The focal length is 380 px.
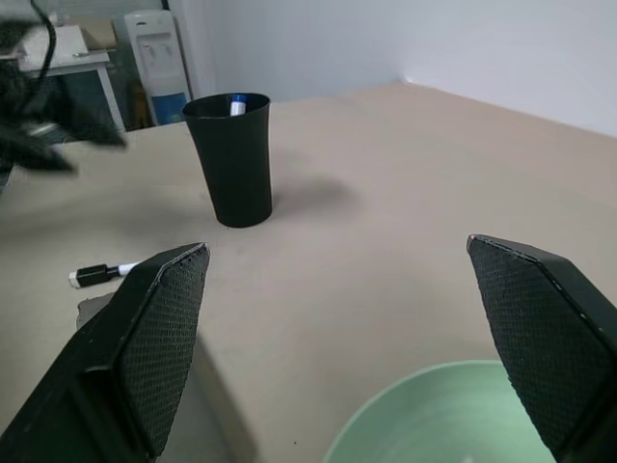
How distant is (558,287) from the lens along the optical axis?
6.8 centimetres

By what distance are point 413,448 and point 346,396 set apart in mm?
45

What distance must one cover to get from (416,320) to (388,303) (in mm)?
23

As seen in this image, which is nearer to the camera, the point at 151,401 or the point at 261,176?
the point at 151,401

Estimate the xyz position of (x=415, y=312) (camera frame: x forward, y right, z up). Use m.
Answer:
(0.256, 0.075, -0.054)

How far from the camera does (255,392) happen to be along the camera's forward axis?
0.219 m

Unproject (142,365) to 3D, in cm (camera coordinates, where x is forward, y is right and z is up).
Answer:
(6.5, -2.7, -2.3)

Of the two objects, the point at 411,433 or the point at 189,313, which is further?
the point at 411,433

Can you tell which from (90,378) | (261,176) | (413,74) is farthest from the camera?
(413,74)

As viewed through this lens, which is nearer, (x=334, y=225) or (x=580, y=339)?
(x=580, y=339)

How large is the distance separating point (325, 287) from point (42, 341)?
0.200 meters

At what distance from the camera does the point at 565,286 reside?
67 mm

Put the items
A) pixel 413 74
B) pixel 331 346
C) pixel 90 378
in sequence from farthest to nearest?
pixel 413 74, pixel 331 346, pixel 90 378

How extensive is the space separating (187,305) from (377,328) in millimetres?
184

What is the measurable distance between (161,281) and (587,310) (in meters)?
0.075

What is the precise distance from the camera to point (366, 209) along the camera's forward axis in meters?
0.377

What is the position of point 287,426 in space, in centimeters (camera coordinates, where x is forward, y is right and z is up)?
(19.8, -0.8, -10.2)

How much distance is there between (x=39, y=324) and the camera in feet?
0.900

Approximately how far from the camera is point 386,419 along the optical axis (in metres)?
0.172

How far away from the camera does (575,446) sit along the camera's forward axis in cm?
6.4

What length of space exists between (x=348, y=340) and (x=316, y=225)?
5.59 inches

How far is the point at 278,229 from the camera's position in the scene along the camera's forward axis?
0.366 meters

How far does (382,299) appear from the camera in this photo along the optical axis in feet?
0.886
